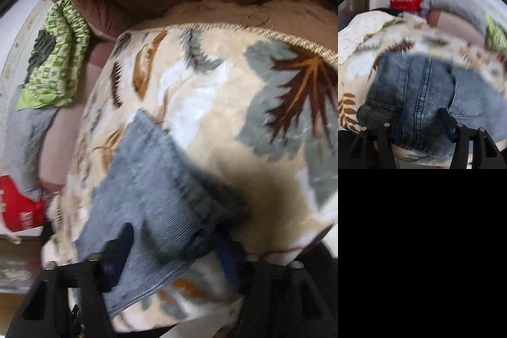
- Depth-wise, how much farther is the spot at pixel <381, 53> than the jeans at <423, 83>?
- The gap is 0.038 metres.
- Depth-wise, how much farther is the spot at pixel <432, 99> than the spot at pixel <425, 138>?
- The gap is 0.026 metres.
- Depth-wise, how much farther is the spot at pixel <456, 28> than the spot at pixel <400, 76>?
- The gap is 0.328 metres.
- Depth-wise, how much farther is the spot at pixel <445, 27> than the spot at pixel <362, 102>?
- The gap is 0.361 metres.
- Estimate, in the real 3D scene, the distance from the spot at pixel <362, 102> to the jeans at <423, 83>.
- Straight line: 0.120 metres.
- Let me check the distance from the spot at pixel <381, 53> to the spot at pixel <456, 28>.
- I get 0.585 metres.
